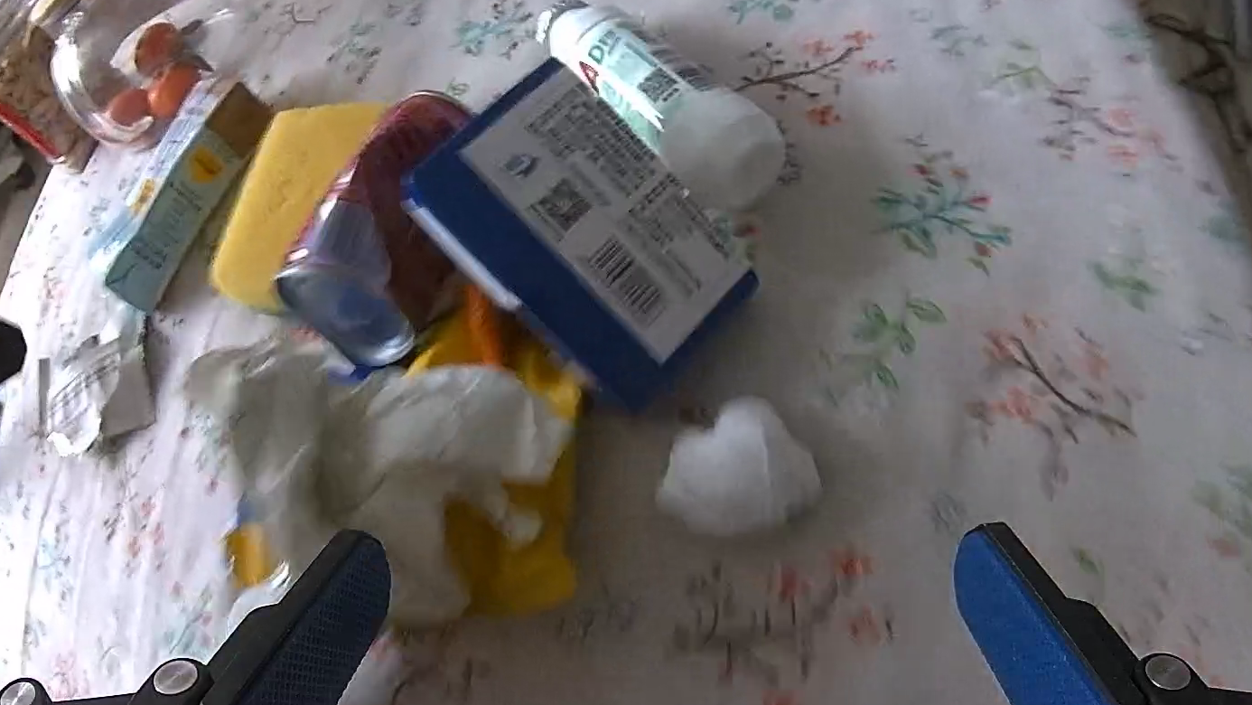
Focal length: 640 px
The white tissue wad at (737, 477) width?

about 3.7 centimeters

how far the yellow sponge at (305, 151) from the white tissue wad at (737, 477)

about 19.6 centimeters

